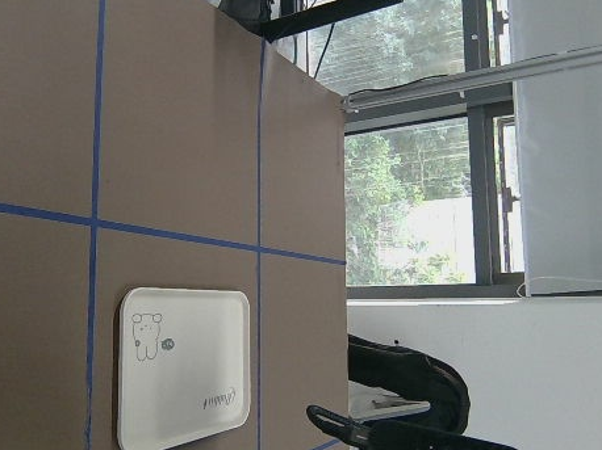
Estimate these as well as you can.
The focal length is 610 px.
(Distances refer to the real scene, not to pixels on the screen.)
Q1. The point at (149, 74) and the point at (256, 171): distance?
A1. 30.5 cm

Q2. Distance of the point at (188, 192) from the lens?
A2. 93.2 cm

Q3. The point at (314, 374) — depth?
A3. 126.5 cm

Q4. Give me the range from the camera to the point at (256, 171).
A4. 111.5 cm

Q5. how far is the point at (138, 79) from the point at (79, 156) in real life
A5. 16.8 cm

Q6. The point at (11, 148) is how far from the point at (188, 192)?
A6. 31.5 cm

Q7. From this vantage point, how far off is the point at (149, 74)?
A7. 87.1 cm

